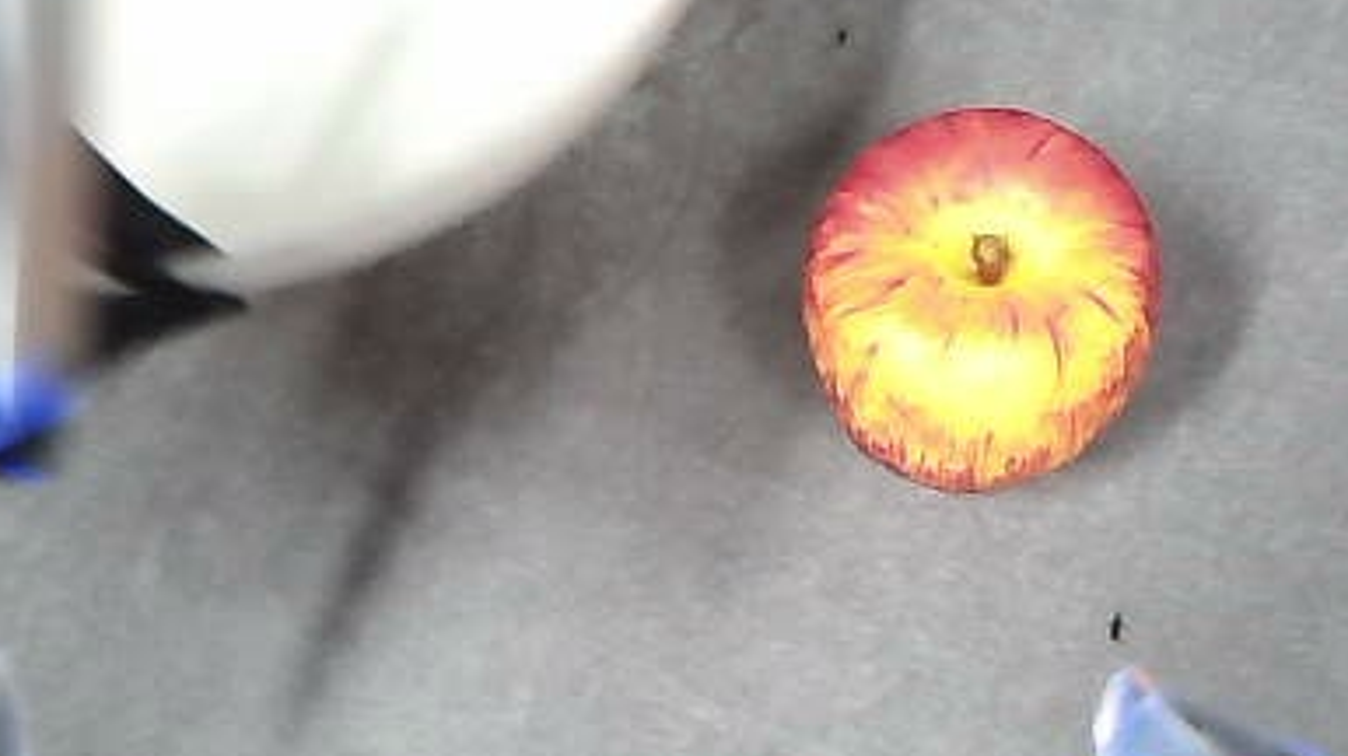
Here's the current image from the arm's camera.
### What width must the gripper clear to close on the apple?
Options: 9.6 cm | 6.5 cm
6.5 cm

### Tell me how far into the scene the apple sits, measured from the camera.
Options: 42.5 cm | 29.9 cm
29.9 cm

